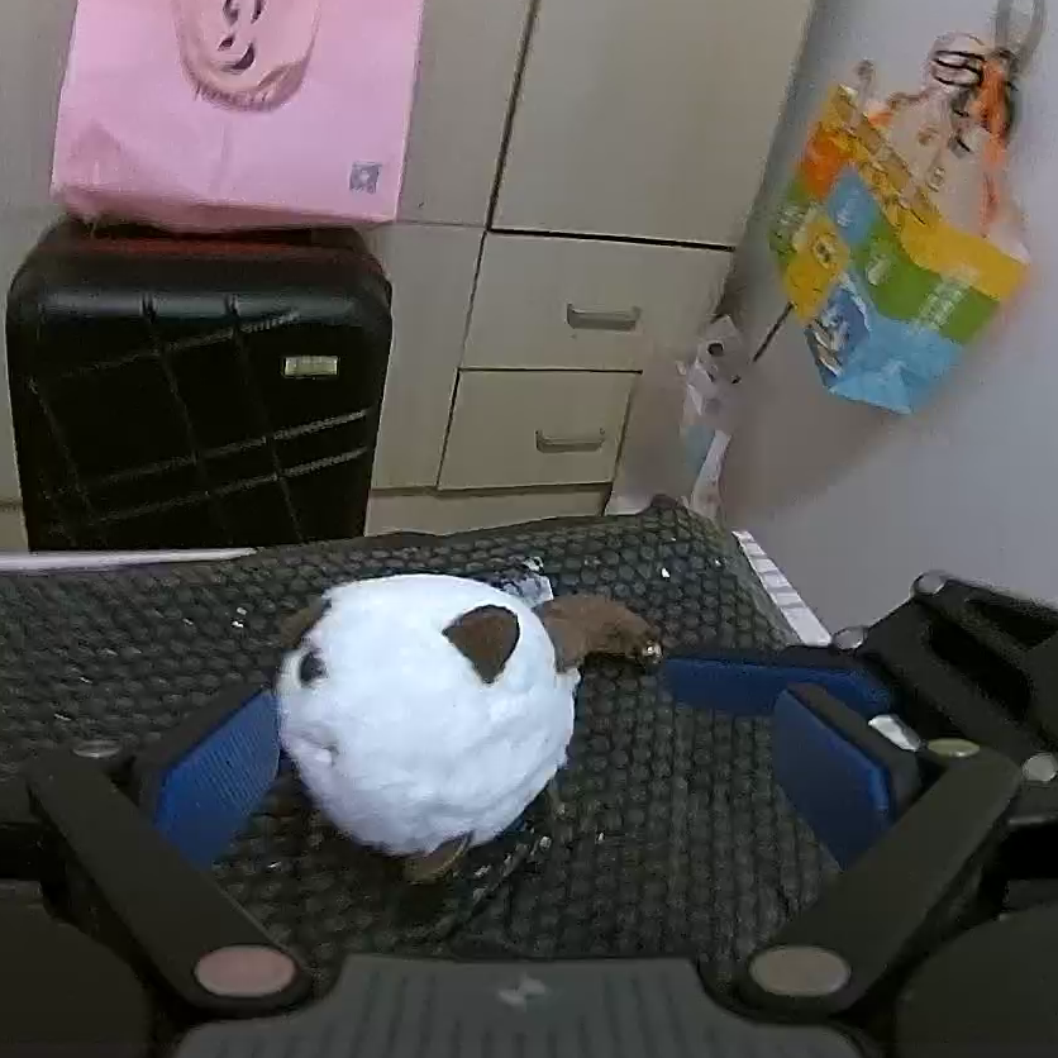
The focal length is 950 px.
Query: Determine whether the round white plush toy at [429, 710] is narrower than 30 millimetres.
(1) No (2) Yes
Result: (1) No
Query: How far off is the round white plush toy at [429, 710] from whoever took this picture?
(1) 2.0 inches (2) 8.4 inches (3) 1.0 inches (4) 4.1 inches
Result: (2) 8.4 inches
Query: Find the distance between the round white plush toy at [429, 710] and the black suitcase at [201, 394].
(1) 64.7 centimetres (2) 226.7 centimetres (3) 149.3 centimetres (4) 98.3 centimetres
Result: (1) 64.7 centimetres
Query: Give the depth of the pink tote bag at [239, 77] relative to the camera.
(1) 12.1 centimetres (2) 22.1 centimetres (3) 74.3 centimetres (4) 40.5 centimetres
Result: (3) 74.3 centimetres
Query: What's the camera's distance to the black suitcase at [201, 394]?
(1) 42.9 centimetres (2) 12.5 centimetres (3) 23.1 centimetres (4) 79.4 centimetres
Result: (4) 79.4 centimetres
